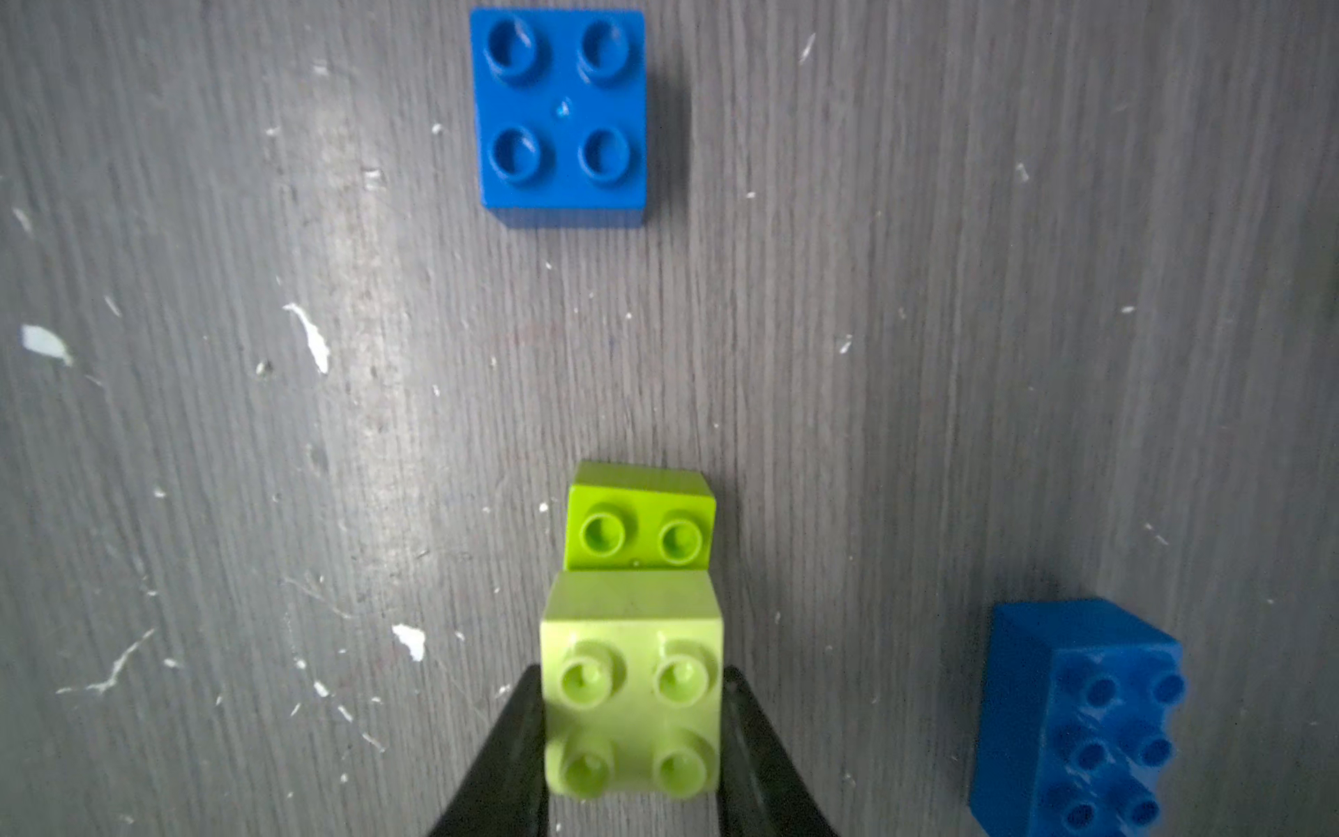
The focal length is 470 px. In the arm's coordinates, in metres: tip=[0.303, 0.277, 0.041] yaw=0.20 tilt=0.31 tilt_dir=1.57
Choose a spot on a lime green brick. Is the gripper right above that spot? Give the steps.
Lime green brick: at (636, 521)
Going straight down, the gripper lands at: (651, 689)
Error right in the picture ≈ -0.003 m
Error up in the picture ≈ 0.030 m
Picture right, in the arm's axes = (cos(yaw), sin(yaw)) = (cos(0.20), sin(0.20)) = (0.980, 0.199)
Picture up, in the arm's axes = (-sin(yaw), cos(yaw)) = (-0.199, 0.980)
Move = error right × picture right + error up × picture up = -0.003 × (0.980, 0.199) + 0.030 × (-0.199, 0.980) = (-0.009, 0.029) m
New position = tip + move = (0.303, 0.277) + (-0.009, 0.029) = (0.294, 0.306) m
Length of the move = √((-0.009)² + 0.029²) = 0.030 m
Lined up (within 0.02 m)? 0.030 ≥ 0.02, so no
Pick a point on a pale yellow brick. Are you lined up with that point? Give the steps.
Pale yellow brick: at (629, 615)
Going straight down, the gripper lands at: (651, 689)
Error right in the picture ≈ -0.005 m
Error up in the picture ≈ 0.021 m
Picture right, in the arm's axes = (cos(yaw), sin(yaw)) = (cos(0.20), sin(0.20)) = (0.980, 0.199)
Picture up, in the arm's axes = (-sin(yaw), cos(yaw)) = (-0.199, 0.980)
Move = error right × picture right + error up × picture up = -0.005 × (0.980, 0.199) + 0.021 × (-0.199, 0.980) = (-0.009, 0.020) m
New position = tip + move = (0.303, 0.277) + (-0.009, 0.020) = (0.294, 0.297) m
Length of the move = √((-0.009)² + 0.020²) = 0.022 m
Lined up (within 0.02 m)? 0.022 ≥ 0.02, so no
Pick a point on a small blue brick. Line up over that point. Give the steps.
Small blue brick: at (563, 109)
Going straight down, the gripper lands at: (651, 689)
Error right in the picture ≈ -0.016 m
Error up in the picture ≈ 0.104 m
Picture right, in the arm's axes = (cos(yaw), sin(yaw)) = (cos(0.20), sin(0.20)) = (0.980, 0.199)
Picture up, in the arm's axes = (-sin(yaw), cos(yaw)) = (-0.199, 0.980)
Move = error right × picture right + error up × picture up = -0.016 × (0.980, 0.199) + 0.104 × (-0.199, 0.980) = (-0.036, 0.099) m
New position = tip + move = (0.303, 0.277) + (-0.036, 0.099) = (0.267, 0.376) m
Length of the move = √((-0.036)² + 0.099²) = 0.105 m
Lined up before moving (within 0.02 m)? 0.105 ≥ 0.02, so no
